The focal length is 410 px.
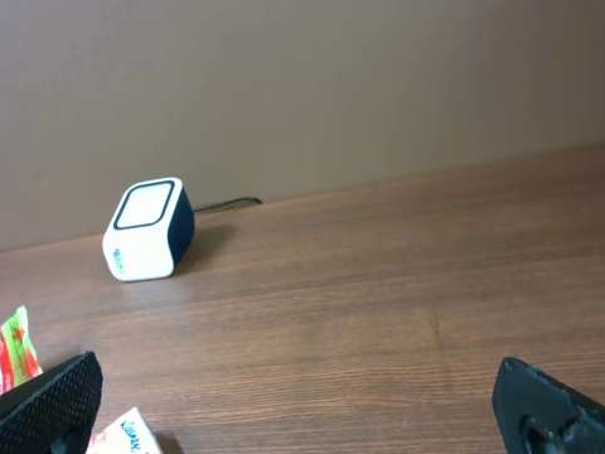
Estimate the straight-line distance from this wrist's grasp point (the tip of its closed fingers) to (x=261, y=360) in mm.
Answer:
264

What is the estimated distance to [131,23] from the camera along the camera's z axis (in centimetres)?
51.8

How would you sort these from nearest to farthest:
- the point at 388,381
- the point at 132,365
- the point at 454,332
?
the point at 388,381 → the point at 454,332 → the point at 132,365

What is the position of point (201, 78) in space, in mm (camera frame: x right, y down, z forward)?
(-137, -200, 548)

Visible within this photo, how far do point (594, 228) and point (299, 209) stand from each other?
1.134 ft

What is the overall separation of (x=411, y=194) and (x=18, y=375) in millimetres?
473

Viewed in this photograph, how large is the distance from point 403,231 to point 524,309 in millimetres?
168

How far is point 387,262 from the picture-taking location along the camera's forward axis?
16.88 inches

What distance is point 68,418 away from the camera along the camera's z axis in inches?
3.22

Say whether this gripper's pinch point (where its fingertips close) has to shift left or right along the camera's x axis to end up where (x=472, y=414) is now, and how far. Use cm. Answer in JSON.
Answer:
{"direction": "right", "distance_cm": 11.1}

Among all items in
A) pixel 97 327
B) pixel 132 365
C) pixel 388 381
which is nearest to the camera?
pixel 388 381

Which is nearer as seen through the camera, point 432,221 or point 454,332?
point 454,332

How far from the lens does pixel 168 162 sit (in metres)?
0.609

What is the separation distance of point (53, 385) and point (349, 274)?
1.189 ft

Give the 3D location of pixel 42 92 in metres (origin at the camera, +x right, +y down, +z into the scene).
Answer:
(-0.367, -0.189, 0.566)

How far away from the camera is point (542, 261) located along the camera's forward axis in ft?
1.239

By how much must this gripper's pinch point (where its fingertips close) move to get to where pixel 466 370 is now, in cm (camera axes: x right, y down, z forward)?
(11.9, 6.8, 19.8)

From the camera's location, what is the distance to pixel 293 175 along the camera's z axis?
0.612 m

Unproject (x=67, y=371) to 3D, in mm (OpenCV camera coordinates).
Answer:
(-47, 29, 81)

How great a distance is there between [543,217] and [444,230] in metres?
0.103

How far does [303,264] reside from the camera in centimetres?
46.1

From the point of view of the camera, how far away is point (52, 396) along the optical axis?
0.249ft

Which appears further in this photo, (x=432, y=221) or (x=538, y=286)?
(x=432, y=221)

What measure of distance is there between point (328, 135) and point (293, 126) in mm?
51

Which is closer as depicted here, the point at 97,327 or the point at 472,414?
the point at 472,414

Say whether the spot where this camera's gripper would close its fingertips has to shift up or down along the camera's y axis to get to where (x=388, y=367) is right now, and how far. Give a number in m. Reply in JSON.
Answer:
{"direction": "down", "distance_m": 0.072}

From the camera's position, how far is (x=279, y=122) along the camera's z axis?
574 mm
